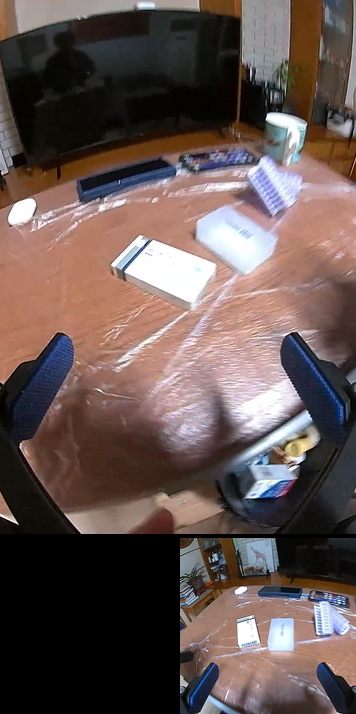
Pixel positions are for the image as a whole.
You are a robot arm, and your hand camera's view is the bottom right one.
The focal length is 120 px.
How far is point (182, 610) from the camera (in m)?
1.460
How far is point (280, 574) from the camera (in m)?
1.452
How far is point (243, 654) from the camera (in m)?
0.263
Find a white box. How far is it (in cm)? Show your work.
Position in the image: (248, 631)
Endpoints: (237, 634), (257, 629)
Size in the image = √((257 − 237)² + (634 − 629)²) = 21 px
Actual size ≈ 5.2 cm
Depth = focal length × actual size / size in the image = 120 × 5.2 / 21 = 29.7 cm
